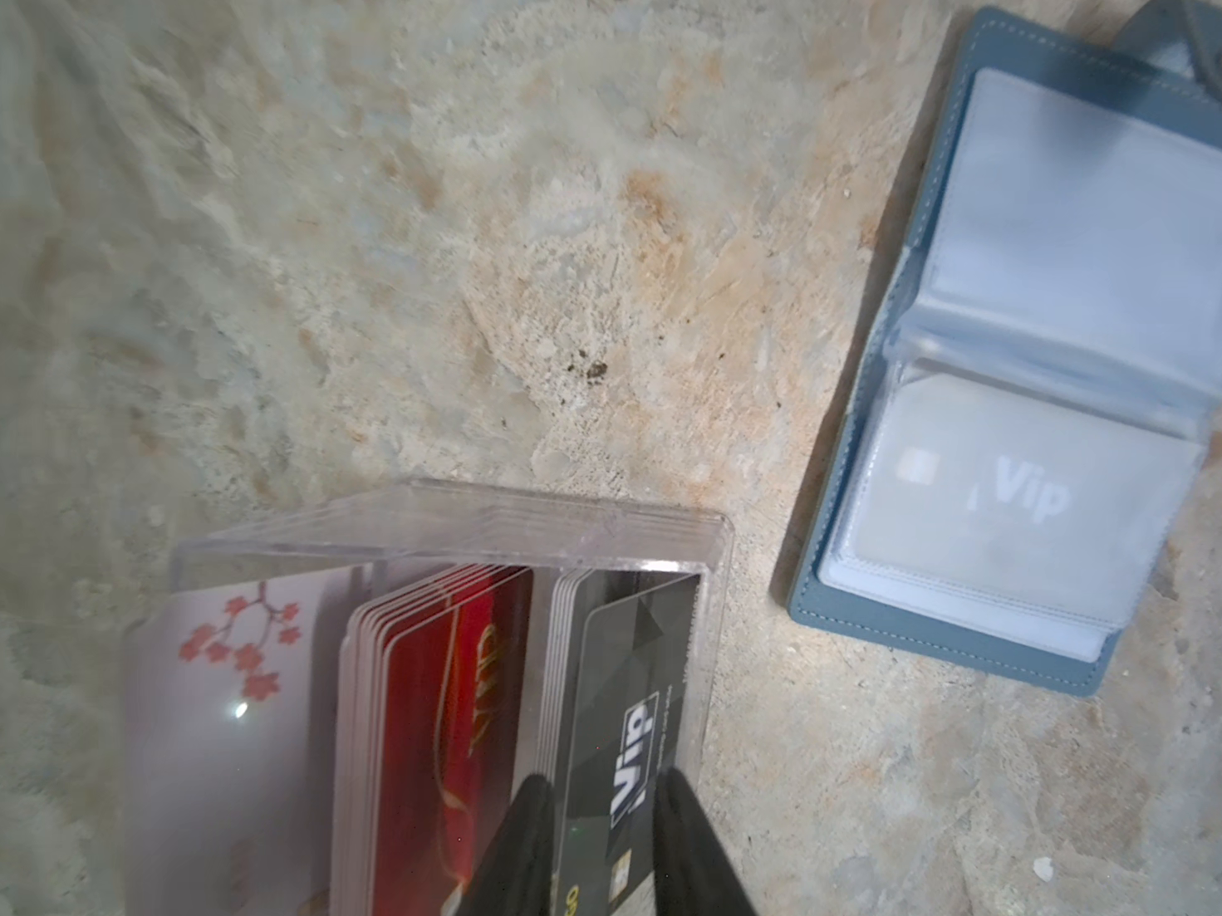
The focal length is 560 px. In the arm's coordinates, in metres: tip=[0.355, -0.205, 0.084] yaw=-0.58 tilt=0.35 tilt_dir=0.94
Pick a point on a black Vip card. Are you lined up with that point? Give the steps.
Black Vip card: pixel (638, 631)
Where the gripper would land: (592, 720)
Gap right in the picture: about 0.011 m
Gap up in the picture: about 0.013 m
Picture right, in the arm's axes = (cos(yaw), sin(yaw)) = (cos(-0.58), sin(-0.58)) = (0.836, -0.548)
Picture up, in the arm's axes = (-sin(yaw), cos(yaw)) = (0.548, 0.836)
Move = gap right * picture right + gap up * picture up = 0.011 * (0.836, -0.548) + 0.013 * (0.548, 0.836) = (0.016, 0.005) m
Target = tip + move = (0.355, -0.205) + (0.016, 0.005) = (0.371, -0.200) m
Length of the move = sqrt(0.016^2 + 0.005^2) = 0.017 m
Lined up (within 0.02 m)? 0.017 < 0.02, so yes
